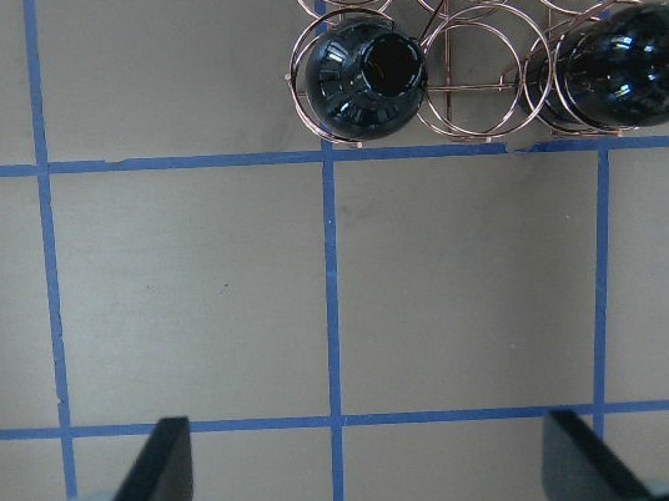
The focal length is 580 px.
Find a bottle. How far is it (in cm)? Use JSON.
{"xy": [637, 67], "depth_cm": 31.7}
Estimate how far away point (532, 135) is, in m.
0.49
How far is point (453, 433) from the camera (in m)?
0.52
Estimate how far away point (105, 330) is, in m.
0.51
